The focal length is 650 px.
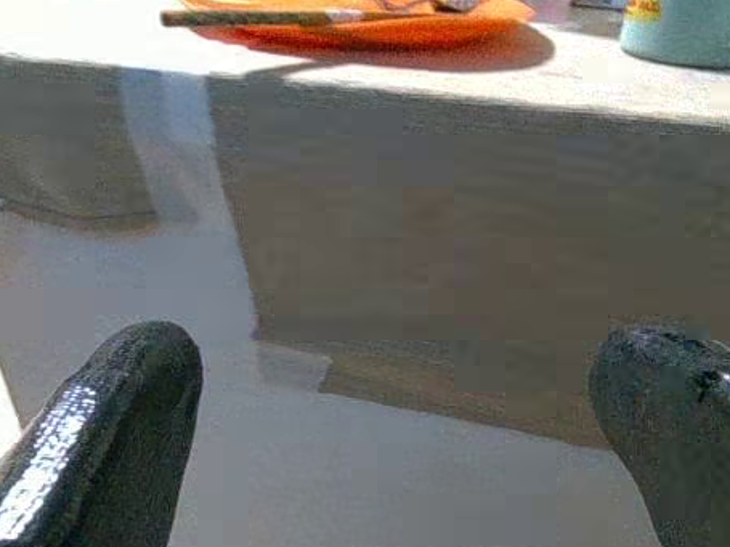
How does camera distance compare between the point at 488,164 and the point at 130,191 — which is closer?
the point at 488,164

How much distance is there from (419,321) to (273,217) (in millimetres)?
99

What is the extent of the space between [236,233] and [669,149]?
0.218 meters

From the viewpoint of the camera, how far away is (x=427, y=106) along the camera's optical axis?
293 millimetres

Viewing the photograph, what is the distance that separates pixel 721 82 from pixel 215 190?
0.869 ft

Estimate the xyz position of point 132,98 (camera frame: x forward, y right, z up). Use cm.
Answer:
(32.6, -11.6, 8.7)

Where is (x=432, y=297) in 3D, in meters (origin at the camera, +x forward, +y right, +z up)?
(0.349, 0.036, -0.014)

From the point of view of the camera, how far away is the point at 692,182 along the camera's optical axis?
279 mm

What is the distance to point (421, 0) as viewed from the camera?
49.5 cm

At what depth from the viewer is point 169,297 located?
1.308 feet

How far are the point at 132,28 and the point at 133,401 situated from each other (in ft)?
1.242

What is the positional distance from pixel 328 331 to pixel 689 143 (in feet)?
0.689

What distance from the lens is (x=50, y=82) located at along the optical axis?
331 mm

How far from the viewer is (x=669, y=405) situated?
0.082 m

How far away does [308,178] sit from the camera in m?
0.326

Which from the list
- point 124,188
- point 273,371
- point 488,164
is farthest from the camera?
point 273,371

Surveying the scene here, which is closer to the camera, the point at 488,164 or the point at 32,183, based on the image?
the point at 488,164

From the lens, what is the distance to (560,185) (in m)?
0.294

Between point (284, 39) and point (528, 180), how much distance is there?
0.157m

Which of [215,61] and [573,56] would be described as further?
[573,56]

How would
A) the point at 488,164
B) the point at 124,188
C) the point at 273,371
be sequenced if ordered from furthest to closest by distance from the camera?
the point at 273,371
the point at 124,188
the point at 488,164

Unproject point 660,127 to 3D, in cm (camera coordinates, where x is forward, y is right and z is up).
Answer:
(27.2, 12.2, 6.0)

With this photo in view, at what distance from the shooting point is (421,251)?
1.095 feet
